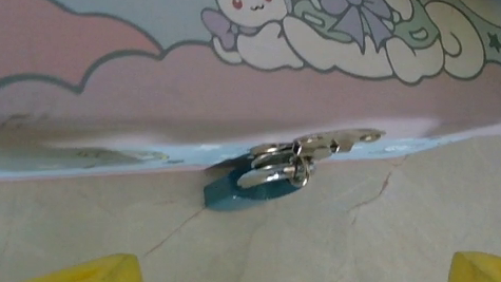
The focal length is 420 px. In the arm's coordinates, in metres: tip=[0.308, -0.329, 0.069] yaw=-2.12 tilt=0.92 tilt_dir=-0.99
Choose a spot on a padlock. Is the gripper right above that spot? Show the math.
Padlock: at (239, 190)
Spot straight below the gripper: (220, 274)
Offset right in the image ~ -0.005 m (measured parallel to the ground, though from here the point appears right of the landing spot)
Offset up in the image ~ 0.023 m
Image right, in the arm's axes = (cos(yaw), sin(yaw)) = (cos(-2.12), sin(-2.12)) = (-0.522, -0.853)
Image up, in the arm's axes = (-sin(yaw), cos(yaw)) = (0.853, -0.522)
Move = offset right * image right + offset up * image up = -0.005 * (-0.522, -0.853) + 0.023 * (0.853, -0.522) = (0.022, -0.008) m
New position = tip + move = (0.308, -0.329) + (0.022, -0.008) = (0.330, -0.337) m
Length of the move = sqrt(0.022**2 + (-0.008)**2) = 0.023 m
Lined up (within 0.02 m)? 0.023 >= 0.02, so no
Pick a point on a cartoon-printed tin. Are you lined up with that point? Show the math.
Cartoon-printed tin: at (276, 1)
Spot straight below the gripper: (220, 274)
Offset right in the image ~ -0.019 m (measured parallel to the ground, though from here the point appears right of the landing spot)
Offset up in the image ~ 0.049 m
Image right, in the arm's axes = (cos(yaw), sin(yaw)) = (cos(-2.12), sin(-2.12)) = (-0.522, -0.853)
Image up, in the arm's axes = (-sin(yaw), cos(yaw)) = (0.853, -0.522)
Move = offset right * image right + offset up * image up = -0.019 * (-0.522, -0.853) + 0.049 * (0.853, -0.522) = (0.052, -0.009) m
New position = tip + move = (0.308, -0.329) + (0.052, -0.009) = (0.360, -0.338) m
Length of the move = sqrt(0.052**2 + (-0.009)**2) = 0.053 m
Lined up (within 0.02 m)? 0.053 >= 0.02, so no
